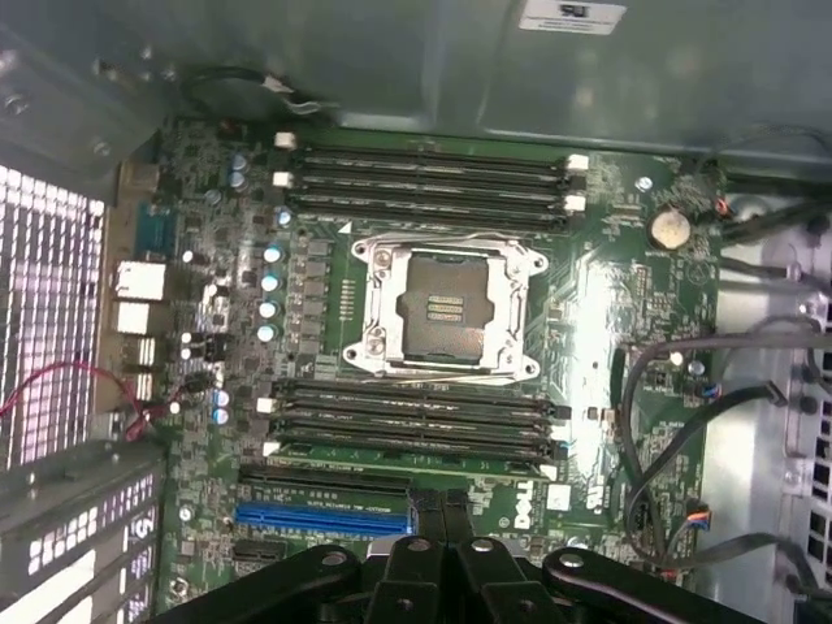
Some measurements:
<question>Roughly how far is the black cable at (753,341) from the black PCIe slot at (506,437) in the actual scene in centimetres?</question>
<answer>around 12.2 centimetres</answer>
